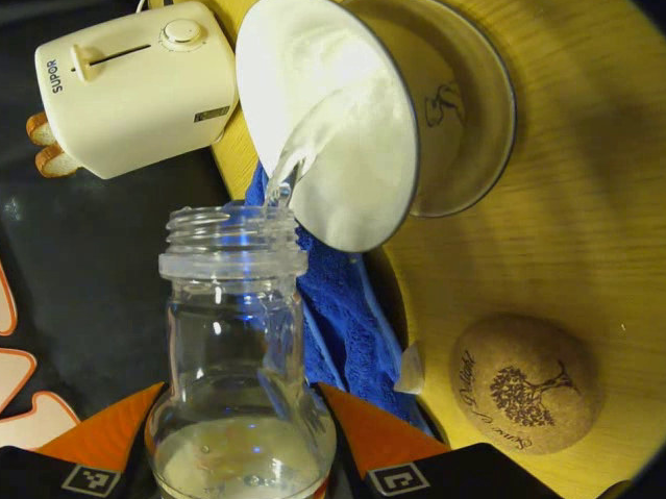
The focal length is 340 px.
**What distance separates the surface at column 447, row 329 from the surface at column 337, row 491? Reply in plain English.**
It comes to 135 mm.

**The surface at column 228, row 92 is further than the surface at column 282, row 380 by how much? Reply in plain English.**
The gap is 124 mm.

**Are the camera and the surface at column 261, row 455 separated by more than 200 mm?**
No

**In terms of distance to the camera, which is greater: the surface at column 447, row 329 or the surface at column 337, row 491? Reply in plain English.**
The more distant is the surface at column 447, row 329.

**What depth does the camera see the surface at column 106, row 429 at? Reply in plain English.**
Around 73 mm.

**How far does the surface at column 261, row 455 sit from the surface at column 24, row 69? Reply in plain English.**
It's about 563 mm.

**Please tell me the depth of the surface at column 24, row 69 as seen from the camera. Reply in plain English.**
I'd say 247 mm.

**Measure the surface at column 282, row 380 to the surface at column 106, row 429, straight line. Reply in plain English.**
It comes to 61 mm.

